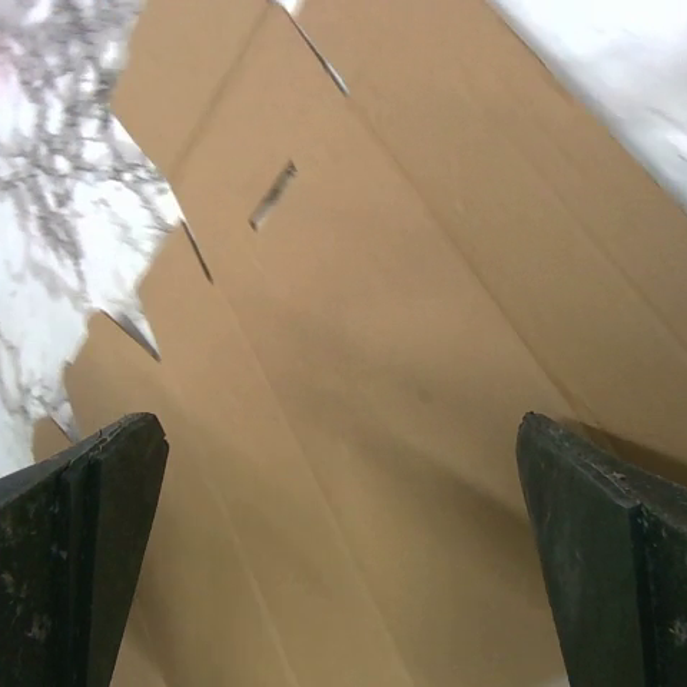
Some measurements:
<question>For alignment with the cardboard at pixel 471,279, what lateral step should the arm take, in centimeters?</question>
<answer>3.6 centimeters right</answer>
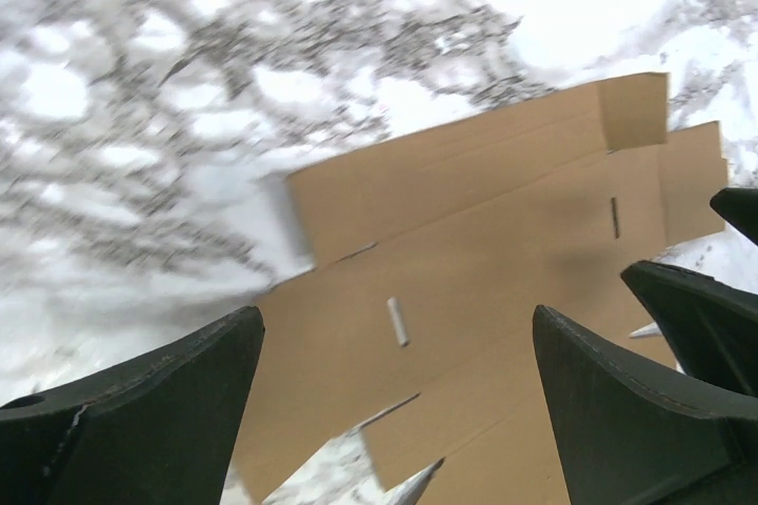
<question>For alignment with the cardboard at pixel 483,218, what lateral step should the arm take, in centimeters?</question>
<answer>4.7 centimeters right</answer>
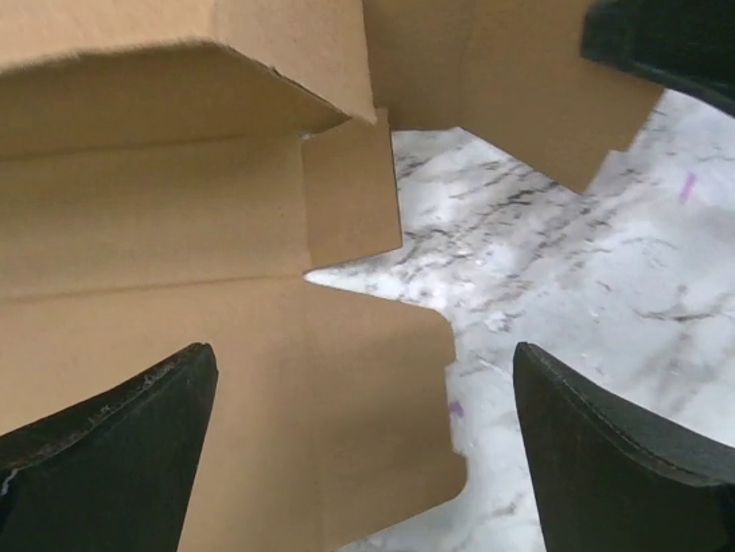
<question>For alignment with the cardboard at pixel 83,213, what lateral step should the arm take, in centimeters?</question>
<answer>9.7 centimeters left</answer>
